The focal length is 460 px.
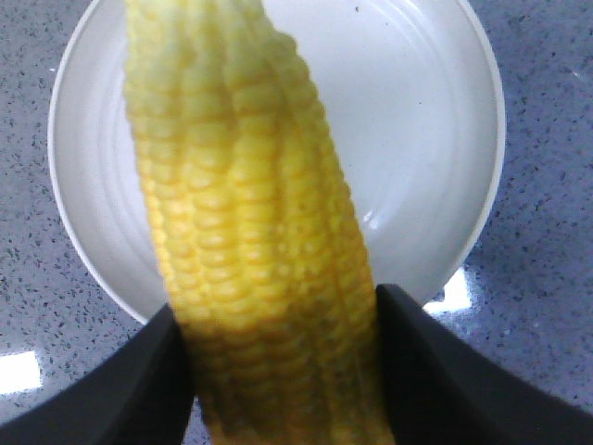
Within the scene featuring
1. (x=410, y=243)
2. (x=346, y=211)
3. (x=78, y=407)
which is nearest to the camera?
(x=78, y=407)

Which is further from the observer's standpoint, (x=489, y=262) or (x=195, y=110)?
(x=489, y=262)

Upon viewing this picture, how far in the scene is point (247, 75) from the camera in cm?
8.3

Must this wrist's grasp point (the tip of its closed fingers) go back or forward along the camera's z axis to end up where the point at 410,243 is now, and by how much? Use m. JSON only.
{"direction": "forward", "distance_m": 0.081}

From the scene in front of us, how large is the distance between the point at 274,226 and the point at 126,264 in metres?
0.148

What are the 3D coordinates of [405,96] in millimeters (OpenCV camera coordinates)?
(53, -47, 206)

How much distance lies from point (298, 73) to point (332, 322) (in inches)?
2.00

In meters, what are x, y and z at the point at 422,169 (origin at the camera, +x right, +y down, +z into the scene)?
(0.061, -0.015, 0.203)

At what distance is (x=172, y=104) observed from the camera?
0.083 metres

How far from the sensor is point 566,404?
0.067 m

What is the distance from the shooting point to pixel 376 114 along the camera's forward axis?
20.8 cm

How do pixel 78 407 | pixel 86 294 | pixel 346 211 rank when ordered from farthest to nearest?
1. pixel 86 294
2. pixel 346 211
3. pixel 78 407

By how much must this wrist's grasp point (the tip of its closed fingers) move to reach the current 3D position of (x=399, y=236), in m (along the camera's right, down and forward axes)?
(0.050, -0.015, 0.084)

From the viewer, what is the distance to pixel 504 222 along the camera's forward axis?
20.5 cm

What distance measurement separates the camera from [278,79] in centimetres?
8.5

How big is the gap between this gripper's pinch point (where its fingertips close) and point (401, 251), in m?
0.097

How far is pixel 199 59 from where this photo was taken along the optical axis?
82 millimetres

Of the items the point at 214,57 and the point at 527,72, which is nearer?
the point at 214,57

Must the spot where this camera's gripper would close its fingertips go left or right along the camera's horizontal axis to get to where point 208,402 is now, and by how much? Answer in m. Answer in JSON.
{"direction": "left", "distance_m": 0.017}

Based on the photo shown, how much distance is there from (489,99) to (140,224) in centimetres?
16.6

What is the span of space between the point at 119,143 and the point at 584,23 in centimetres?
21.9

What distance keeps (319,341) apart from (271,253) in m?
0.022

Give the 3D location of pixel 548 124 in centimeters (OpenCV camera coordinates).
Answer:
(11.6, -3.4, 20.3)

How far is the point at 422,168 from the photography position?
20.3cm

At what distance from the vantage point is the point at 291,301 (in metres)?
0.091

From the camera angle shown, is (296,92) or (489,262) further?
(489,262)

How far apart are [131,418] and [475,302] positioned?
176 millimetres
